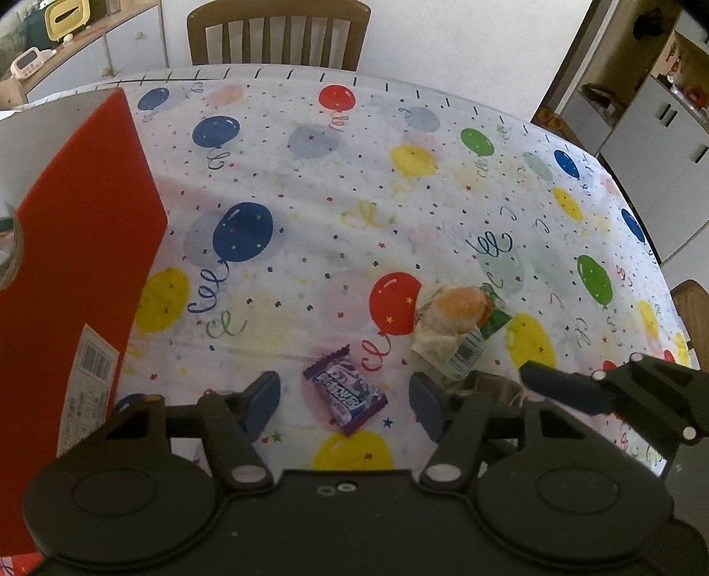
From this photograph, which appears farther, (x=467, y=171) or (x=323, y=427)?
(x=467, y=171)

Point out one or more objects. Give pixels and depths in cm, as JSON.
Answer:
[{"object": "purple candy", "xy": [344, 395], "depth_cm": 15.8}, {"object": "red box", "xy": [75, 248], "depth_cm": 10.4}, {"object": "tabletop", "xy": [310, 213], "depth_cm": 21.6}]

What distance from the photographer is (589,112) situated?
1691 millimetres

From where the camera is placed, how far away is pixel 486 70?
79.0 centimetres

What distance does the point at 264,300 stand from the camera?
183 mm

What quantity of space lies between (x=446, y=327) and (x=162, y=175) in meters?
0.233

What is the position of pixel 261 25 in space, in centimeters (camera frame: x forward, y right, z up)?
(59.2, -21.9, 69.5)

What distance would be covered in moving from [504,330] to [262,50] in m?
0.881

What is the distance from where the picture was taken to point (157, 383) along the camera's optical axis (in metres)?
0.151

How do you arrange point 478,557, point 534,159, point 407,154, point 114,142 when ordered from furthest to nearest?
point 534,159, point 407,154, point 114,142, point 478,557

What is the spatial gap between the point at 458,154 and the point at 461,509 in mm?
303

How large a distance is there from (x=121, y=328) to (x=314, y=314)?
0.111 meters

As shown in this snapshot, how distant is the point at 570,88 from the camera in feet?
5.859

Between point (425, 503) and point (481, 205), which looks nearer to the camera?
point (425, 503)

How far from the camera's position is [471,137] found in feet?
0.987

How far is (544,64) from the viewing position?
0.716 metres

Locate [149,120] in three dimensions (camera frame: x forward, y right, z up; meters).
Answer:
(0.252, -0.201, 0.183)

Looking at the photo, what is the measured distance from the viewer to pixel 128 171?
134 millimetres
